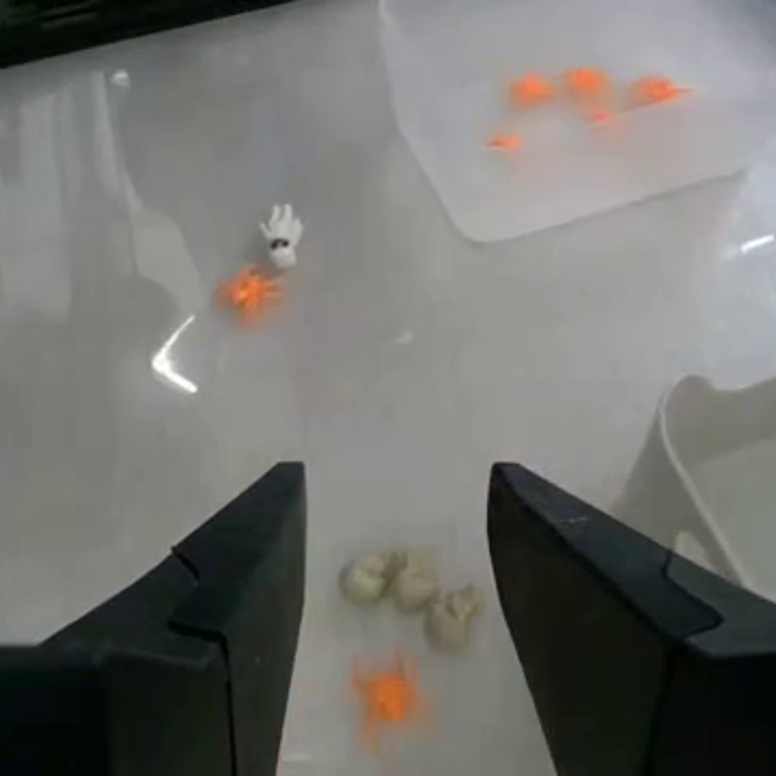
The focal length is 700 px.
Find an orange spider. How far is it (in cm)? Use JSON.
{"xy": [386, 688], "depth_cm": 23.9}
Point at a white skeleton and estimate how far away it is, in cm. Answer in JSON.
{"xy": [281, 233], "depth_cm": 33.5}
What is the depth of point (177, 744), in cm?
4.4
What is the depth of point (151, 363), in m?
0.315
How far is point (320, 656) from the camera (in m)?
0.247
